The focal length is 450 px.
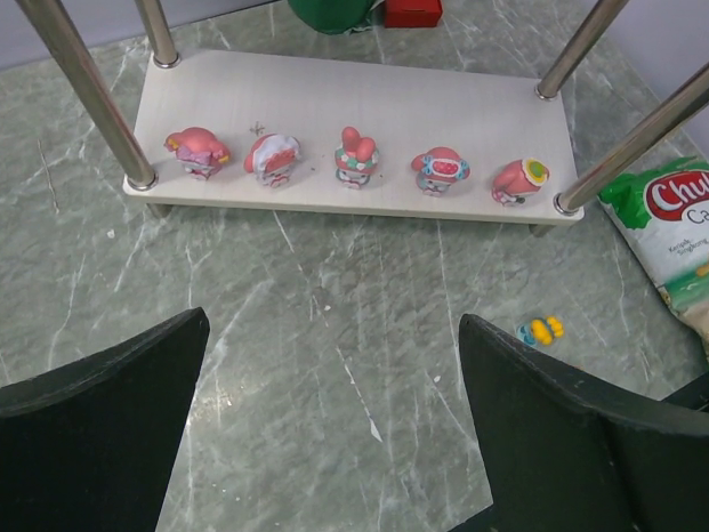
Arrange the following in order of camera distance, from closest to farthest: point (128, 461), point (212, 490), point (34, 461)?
point (34, 461) → point (128, 461) → point (212, 490)

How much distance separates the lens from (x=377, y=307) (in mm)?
507

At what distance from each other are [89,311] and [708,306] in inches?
26.07

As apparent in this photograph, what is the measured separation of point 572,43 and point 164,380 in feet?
1.821

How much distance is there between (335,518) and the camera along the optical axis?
42.9 cm

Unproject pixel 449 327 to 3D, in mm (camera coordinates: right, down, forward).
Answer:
(108, 70, 510)

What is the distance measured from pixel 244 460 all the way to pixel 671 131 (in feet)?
1.585

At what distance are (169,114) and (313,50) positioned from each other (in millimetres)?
243

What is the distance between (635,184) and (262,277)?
1.478ft

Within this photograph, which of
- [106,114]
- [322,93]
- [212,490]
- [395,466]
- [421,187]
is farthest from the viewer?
[322,93]

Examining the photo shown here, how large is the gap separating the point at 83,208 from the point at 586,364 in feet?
1.986

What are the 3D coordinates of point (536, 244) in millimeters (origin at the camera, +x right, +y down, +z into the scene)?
(227, -26, 560)

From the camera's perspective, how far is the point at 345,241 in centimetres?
53.0

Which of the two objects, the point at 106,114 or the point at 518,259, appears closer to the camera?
the point at 106,114

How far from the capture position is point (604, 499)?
0.065 meters

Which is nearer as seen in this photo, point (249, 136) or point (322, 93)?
point (249, 136)

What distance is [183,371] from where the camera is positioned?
0.129 meters

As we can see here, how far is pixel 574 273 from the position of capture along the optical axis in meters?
0.553

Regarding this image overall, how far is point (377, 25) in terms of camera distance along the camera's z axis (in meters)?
0.656

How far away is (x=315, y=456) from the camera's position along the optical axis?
17.59 inches

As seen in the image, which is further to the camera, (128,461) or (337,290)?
(337,290)

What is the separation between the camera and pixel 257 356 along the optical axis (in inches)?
18.61

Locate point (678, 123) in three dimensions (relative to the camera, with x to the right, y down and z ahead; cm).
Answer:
(26.0, -11.4, 35.8)
